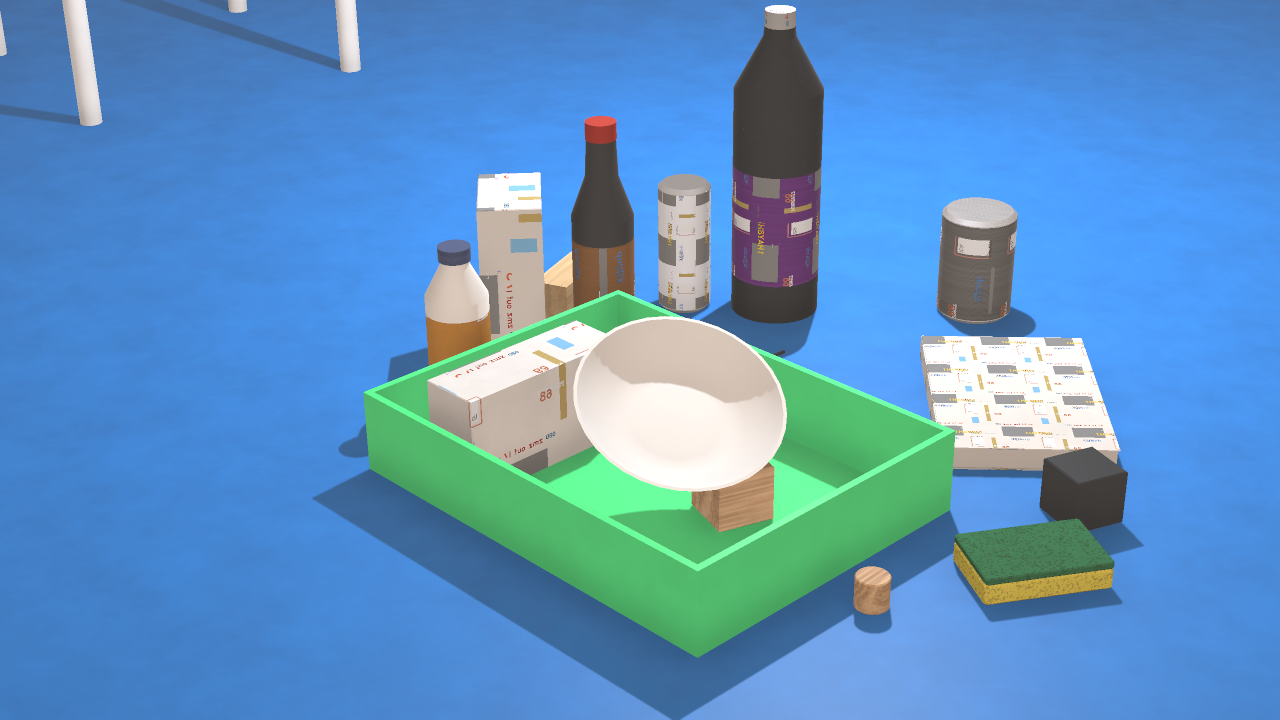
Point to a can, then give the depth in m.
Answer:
(976, 260), 1.876 m

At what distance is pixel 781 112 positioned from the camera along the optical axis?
181.8 cm

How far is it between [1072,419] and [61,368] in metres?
0.957

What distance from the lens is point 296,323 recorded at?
192.9cm

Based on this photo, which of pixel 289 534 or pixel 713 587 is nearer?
pixel 713 587

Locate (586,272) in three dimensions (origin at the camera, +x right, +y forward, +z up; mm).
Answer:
(-51, 1816, 83)

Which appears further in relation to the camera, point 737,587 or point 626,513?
point 626,513

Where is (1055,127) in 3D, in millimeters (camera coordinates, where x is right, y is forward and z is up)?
(532, 2437, 298)

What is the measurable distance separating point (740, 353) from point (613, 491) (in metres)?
0.159

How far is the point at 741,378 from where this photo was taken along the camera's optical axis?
5.226ft

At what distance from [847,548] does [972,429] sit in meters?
0.232

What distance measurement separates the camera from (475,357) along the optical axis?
5.567 feet

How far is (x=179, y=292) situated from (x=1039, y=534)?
96.6 centimetres

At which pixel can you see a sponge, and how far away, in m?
(1033, 561), 1.466 m

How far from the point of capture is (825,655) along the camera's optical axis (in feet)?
4.592

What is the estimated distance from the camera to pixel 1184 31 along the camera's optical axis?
2812mm

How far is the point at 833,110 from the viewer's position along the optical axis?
2507 mm

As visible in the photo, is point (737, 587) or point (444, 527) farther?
point (444, 527)

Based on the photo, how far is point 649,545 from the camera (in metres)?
1.398
